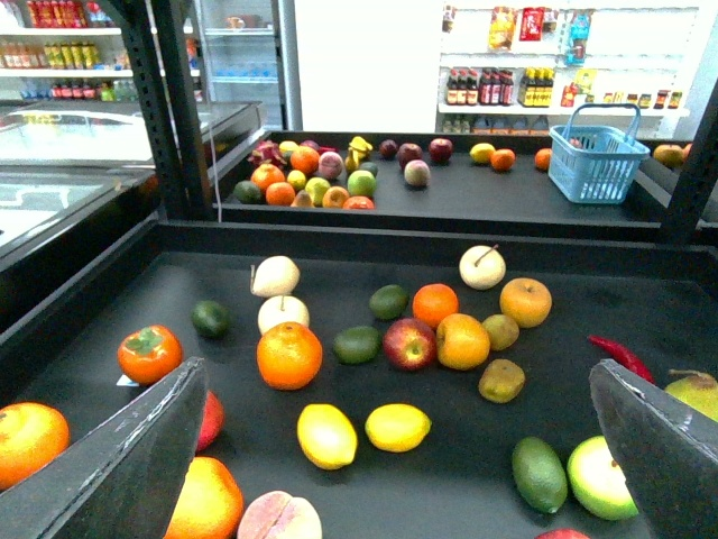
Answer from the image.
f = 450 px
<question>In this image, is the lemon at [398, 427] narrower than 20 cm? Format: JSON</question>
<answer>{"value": true}</answer>
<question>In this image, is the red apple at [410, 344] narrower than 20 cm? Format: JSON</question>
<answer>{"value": true}</answer>
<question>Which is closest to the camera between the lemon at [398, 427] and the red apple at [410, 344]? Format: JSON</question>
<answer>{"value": "lemon"}</answer>
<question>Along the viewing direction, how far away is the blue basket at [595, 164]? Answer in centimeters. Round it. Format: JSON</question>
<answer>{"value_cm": 134}</answer>
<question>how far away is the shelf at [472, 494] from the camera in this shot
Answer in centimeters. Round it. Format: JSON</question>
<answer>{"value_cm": 52}</answer>
